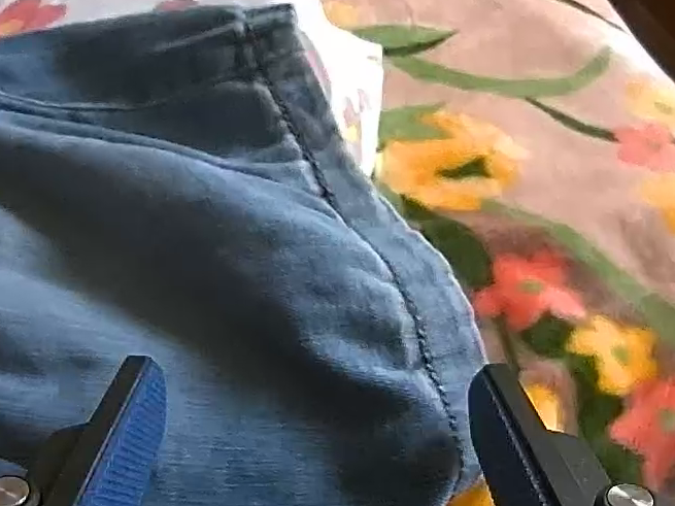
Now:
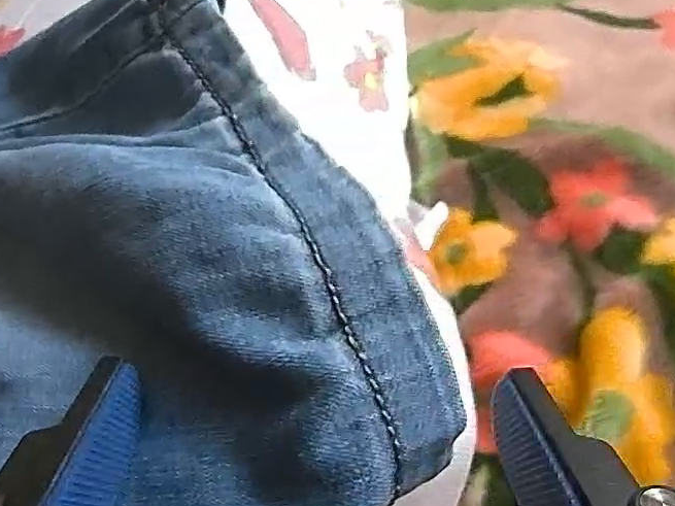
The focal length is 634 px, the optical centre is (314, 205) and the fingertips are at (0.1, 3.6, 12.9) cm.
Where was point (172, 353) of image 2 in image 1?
[271, 364]
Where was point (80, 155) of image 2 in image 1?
[184, 166]
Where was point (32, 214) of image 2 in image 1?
[129, 211]
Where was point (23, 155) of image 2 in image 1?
[115, 149]
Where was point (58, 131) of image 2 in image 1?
[125, 127]
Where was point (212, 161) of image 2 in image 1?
[305, 201]
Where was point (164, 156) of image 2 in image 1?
[261, 186]
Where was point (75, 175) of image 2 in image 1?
[183, 185]
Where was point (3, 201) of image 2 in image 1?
[92, 189]
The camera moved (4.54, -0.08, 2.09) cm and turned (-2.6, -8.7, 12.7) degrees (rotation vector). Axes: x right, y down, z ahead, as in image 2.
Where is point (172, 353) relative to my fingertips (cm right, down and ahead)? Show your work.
In image 1: (271, 364)
Lens distortion: small
Without the rotation = (271, 364) rotated by (2.6, 8.7, -12.7) degrees = (399, 330)
Disparity in x = 399 - 172 = 227 px
Pixels from centre = 399 - 314 = 85 px
Depth = (focal length × move right - pixels from centre × move ahead) / disparity = (634 × 4.54 - 85 × 2.09) / 227 = (2878.36 - 177.65) / 227 = 2700.71 / 227 = 11.9 cm
Right of the camera ≈ -2.8 cm
Down from the camera ≈ 2.9 cm
From the fingertips = (right, down, depth) - fingertips = (-2.8, 2.9, 11.9) - (0.1, 3.6, 12.9) = (-2.9, -0.7, -1.0) cm
Would closing now pinch that exact spot? maybe
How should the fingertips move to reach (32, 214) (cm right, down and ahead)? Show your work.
In image 1: (129, 211)
Lens distortion: too large to triangulate
Depth ≈ 14.3 cm
Right of the camera ≈ -6.8 cm
Down from the camera ≈ 0.2 cm
From the fingertips = (right, down, depth) - fingertips = (-6.8, 0.2, 14.3) - (0.1, 3.6, 12.9) = (-6.9, -3.4, 1.4) cm
Would closing now pinch that exact spot? no
